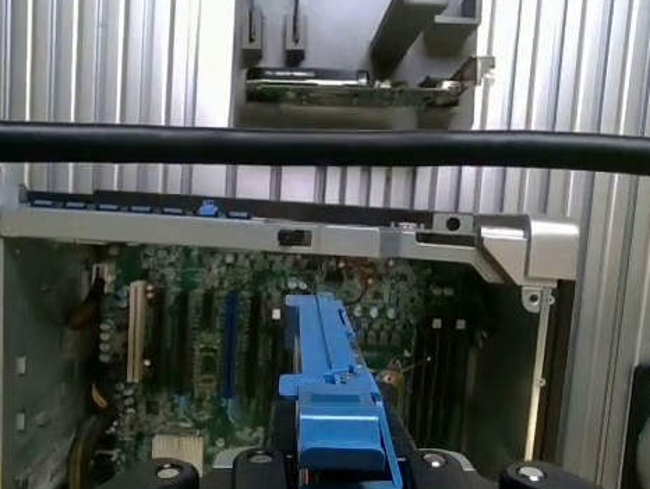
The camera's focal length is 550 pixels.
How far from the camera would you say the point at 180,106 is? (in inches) 18.7 in
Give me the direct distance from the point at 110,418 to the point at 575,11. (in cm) 52.4 cm
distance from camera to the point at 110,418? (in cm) 42.8 cm
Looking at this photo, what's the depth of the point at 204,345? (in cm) 47.5 cm
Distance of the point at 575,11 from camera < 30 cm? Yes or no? no
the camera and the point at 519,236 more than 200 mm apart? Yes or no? yes
